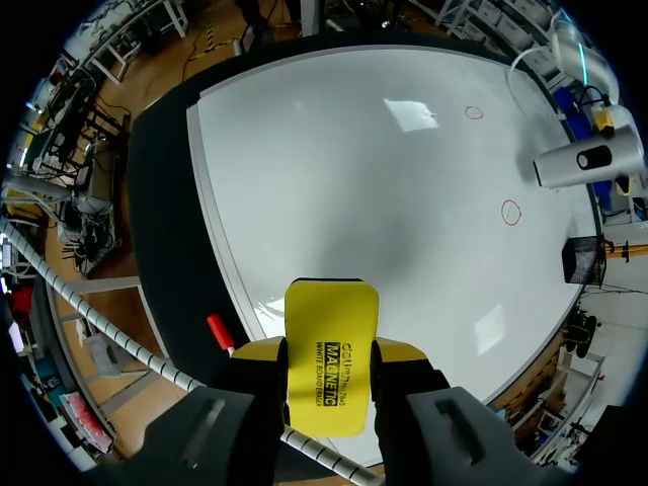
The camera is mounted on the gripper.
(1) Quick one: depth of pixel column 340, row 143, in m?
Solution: 0.203 m
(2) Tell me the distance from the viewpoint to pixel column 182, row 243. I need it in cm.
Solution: 19.3 cm
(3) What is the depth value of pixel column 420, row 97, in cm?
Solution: 21.1 cm
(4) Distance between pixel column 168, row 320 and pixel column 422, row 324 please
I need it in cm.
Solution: 28.8 cm
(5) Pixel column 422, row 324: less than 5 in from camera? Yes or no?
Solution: no
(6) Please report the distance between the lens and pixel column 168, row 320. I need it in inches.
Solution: 7.4 in
